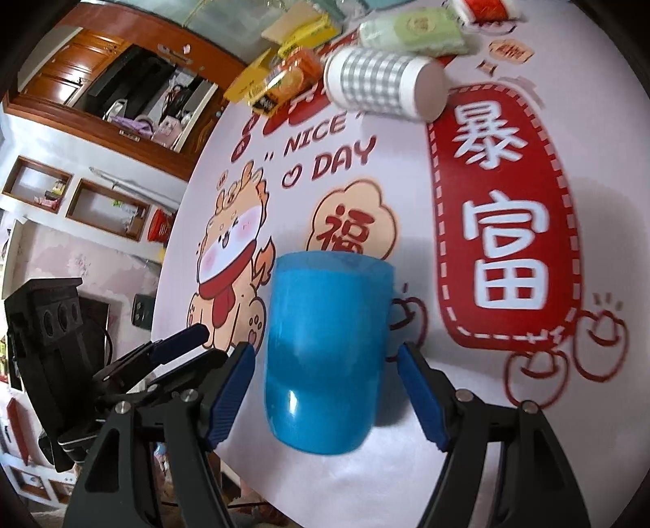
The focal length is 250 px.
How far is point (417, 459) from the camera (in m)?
0.11
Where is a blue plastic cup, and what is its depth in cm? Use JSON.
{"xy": [330, 299], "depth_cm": 10.7}
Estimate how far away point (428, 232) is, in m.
0.15
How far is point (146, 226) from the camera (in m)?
1.36
